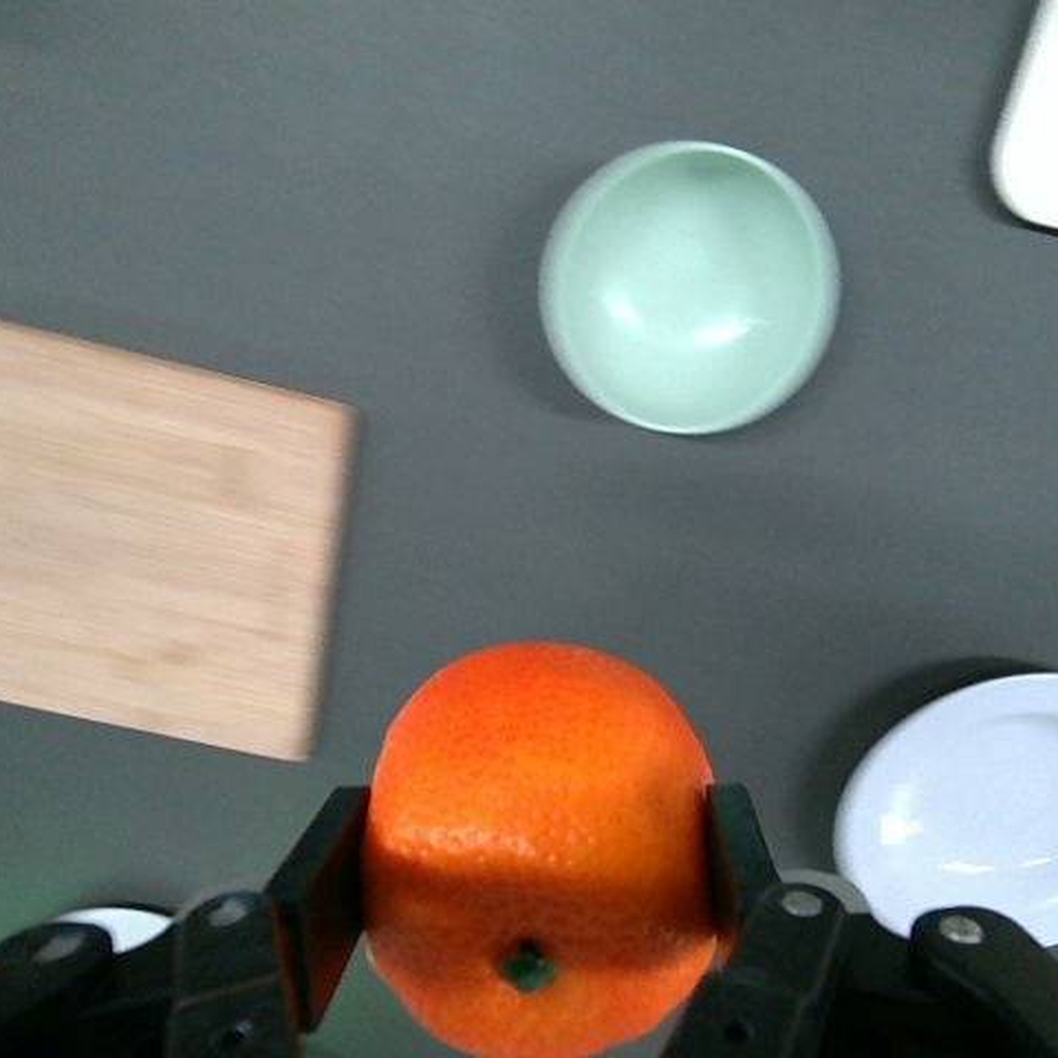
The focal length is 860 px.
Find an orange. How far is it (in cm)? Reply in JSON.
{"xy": [536, 898], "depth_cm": 13.0}
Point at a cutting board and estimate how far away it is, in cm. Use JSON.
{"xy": [111, 519], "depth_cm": 49.3}
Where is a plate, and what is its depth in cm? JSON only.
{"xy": [1037, 799], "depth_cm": 55.5}
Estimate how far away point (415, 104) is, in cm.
42.8
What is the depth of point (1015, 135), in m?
0.426
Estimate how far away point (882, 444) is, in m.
0.487
